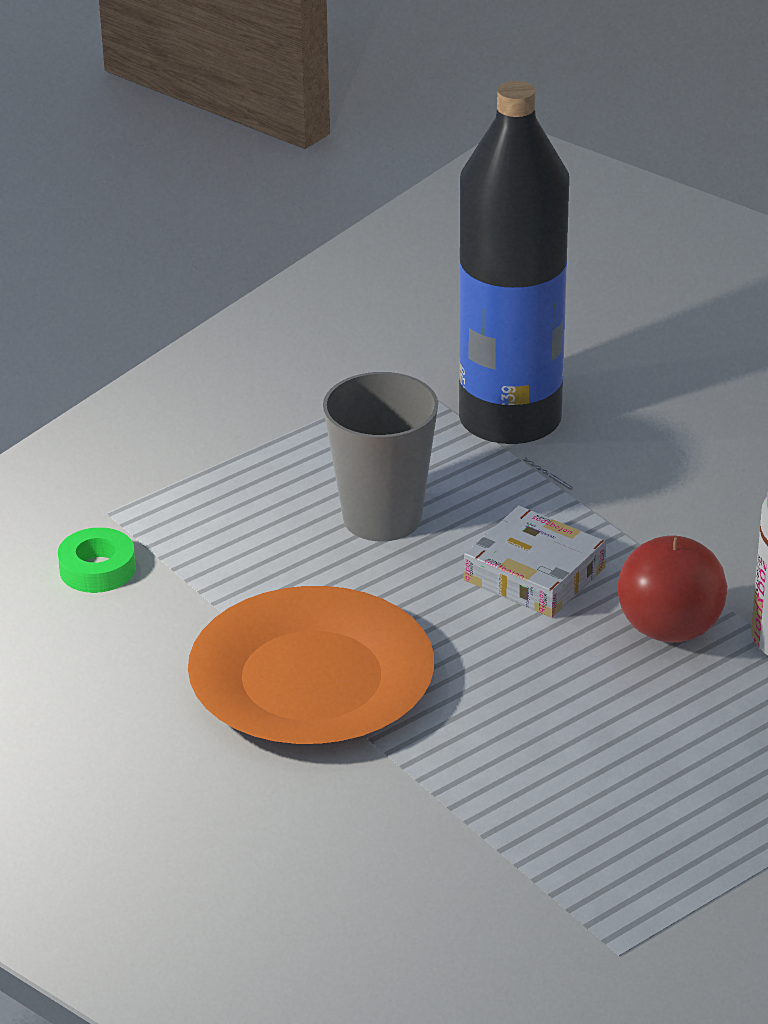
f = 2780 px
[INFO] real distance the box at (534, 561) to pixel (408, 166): 2.22m
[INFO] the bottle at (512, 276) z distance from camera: 2.24m
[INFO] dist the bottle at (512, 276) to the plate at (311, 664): 0.37m
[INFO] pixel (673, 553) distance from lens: 2.09m
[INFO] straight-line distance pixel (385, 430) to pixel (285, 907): 0.49m
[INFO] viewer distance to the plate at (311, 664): 2.11m
